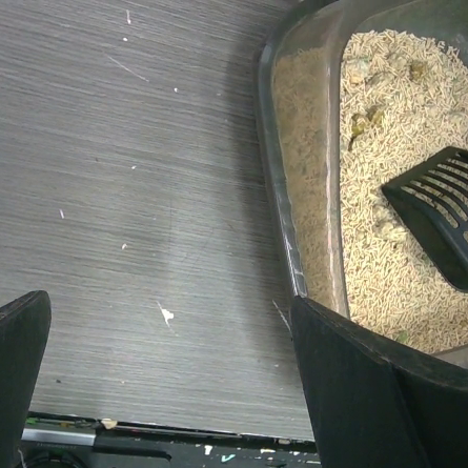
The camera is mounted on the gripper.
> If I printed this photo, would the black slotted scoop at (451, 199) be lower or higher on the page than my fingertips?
Higher
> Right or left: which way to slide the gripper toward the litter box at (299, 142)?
Right
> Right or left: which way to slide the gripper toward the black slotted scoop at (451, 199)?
Right
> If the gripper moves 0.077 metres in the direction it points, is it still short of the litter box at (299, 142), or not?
Yes
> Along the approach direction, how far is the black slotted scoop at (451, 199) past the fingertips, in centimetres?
About 15.9 centimetres
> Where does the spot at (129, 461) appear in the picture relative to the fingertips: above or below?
Below
